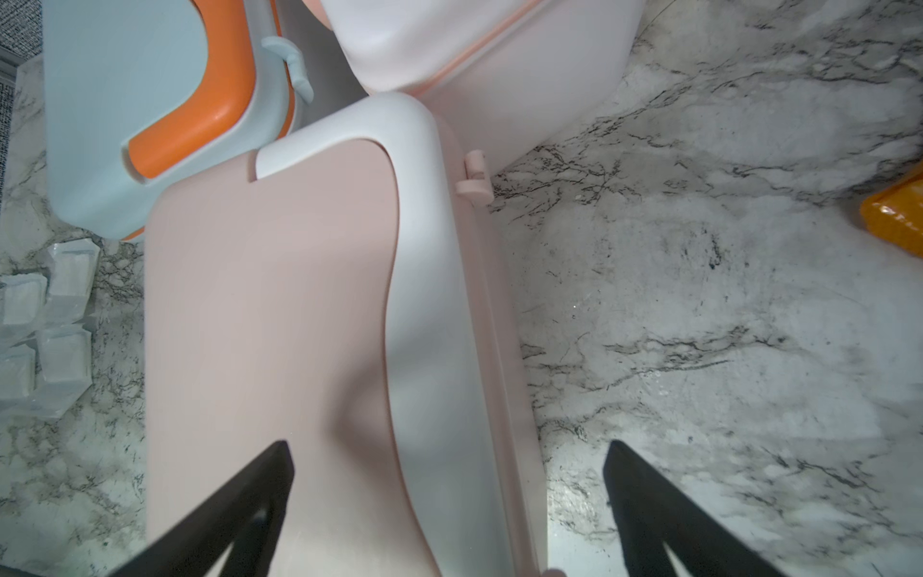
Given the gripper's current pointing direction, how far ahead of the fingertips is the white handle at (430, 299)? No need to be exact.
about 0.03m
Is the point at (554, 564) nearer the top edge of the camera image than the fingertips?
no
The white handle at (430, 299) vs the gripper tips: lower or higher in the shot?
higher
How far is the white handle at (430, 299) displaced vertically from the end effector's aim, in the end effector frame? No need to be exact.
0.04m up
